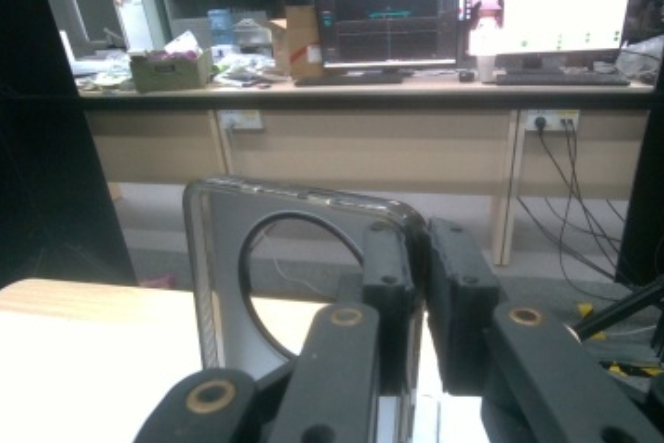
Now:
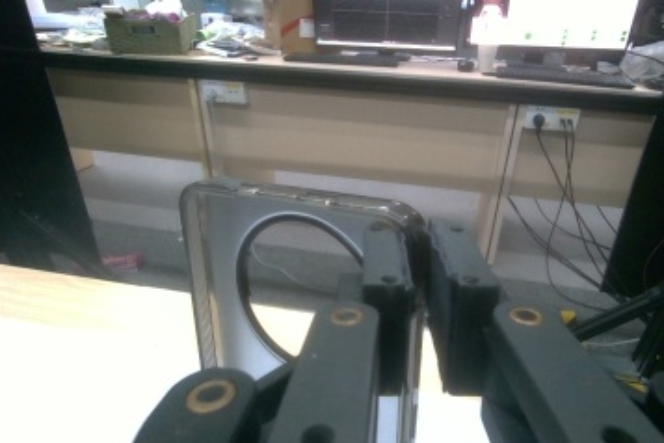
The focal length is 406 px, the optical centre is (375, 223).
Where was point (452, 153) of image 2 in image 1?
[460, 160]
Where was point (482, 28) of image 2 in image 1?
[480, 40]
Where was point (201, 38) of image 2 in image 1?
[217, 71]
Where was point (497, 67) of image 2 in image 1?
[497, 76]
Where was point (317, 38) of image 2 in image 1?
[324, 62]
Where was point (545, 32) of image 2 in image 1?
[541, 38]
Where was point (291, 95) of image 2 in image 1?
[303, 118]
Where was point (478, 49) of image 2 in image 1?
[477, 60]
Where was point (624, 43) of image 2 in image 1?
[617, 43]
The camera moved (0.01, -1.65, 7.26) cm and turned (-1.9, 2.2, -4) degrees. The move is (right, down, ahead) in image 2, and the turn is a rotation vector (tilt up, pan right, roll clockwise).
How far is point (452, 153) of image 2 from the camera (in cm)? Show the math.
Same point in image 1: (460, 160)
Lens distortion: small
Corrected for the turn = (460, 160) rotated by (1.9, -2.2, 4) degrees = (449, 152)
Shift in x = 449 - 452 = -3 px, too small to triangulate
Depth by eye: about 153.0 cm
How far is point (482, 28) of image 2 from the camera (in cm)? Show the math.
Same point in image 1: (480, 40)
Lens distortion: small
Corrected for the turn = (480, 40) rotated by (1.9, -2.2, 4) degrees = (478, 33)
Shift in y = 33 - 28 = 5 px, too small to triangulate
Depth by eye: about 158.5 cm
